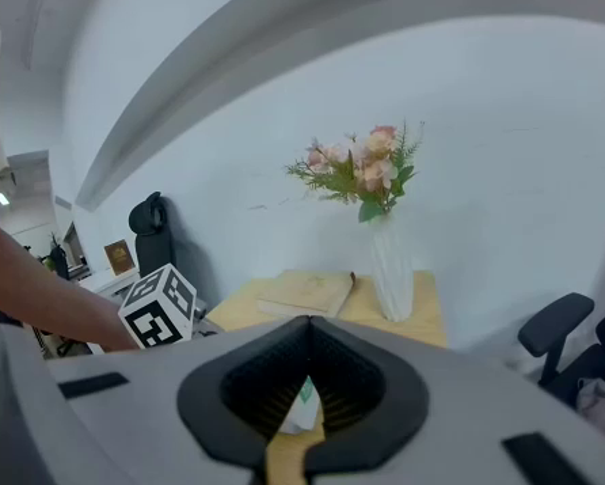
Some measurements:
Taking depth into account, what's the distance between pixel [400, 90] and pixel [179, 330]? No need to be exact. About 57 centimetres
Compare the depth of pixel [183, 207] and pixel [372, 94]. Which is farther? Pixel [183, 207]
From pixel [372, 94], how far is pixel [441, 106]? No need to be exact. About 16 centimetres
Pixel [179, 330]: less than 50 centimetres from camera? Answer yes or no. Yes
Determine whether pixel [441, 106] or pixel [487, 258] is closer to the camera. Pixel [441, 106]
